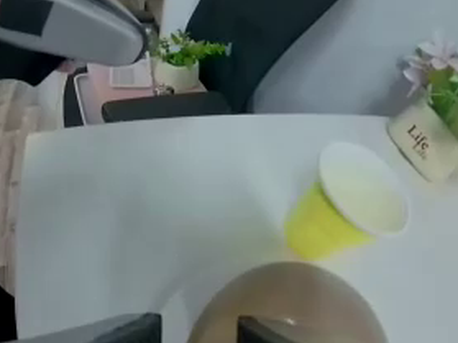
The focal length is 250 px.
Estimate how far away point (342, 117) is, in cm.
33.6
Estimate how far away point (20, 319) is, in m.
0.123
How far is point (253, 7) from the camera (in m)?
0.534
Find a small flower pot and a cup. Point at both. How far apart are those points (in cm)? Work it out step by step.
Small flower pot: at (183, 79), depth ≈ 65.4 cm
Cup: at (357, 202), depth ≈ 14.3 cm
Gap across the image ≈ 35.8 cm
Depth gap = 65.4 − 14.3 = 51.1 cm
Straight-line distance = √(gap across the image² + depth gap²) = √(35.8² + 51.1²) = 62.4 cm
